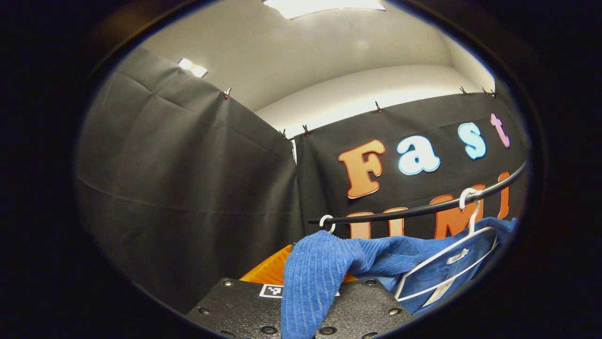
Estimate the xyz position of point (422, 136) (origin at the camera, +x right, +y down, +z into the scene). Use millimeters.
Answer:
(653, -213, 583)

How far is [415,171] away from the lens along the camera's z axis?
1.861ft

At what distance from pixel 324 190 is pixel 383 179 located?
34.5 centimetres

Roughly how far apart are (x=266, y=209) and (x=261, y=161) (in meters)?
0.27

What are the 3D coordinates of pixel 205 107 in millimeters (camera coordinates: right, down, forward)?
(-398, -308, 488)

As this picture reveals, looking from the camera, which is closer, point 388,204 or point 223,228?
point 223,228

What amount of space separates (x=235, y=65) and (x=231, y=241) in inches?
89.41

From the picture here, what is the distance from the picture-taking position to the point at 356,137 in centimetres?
83.0

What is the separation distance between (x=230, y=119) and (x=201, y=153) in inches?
10.42

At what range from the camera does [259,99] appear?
216.2cm

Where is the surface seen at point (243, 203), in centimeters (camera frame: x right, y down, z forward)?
(-22.5, 14.4, 55.3)

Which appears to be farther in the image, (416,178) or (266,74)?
(266,74)

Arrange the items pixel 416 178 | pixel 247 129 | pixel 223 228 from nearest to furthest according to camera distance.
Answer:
1. pixel 223 228
2. pixel 416 178
3. pixel 247 129

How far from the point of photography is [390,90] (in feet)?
4.14

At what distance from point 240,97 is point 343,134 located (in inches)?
78.23

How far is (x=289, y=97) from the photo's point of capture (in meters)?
2.25

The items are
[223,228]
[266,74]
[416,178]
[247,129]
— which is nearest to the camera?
[223,228]

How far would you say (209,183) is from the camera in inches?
17.61

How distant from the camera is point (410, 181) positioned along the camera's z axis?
1.877 ft

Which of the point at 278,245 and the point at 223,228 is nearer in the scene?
the point at 223,228

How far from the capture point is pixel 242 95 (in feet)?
6.54

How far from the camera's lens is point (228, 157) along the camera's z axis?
55.5 centimetres

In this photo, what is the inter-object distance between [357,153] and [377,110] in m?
0.37
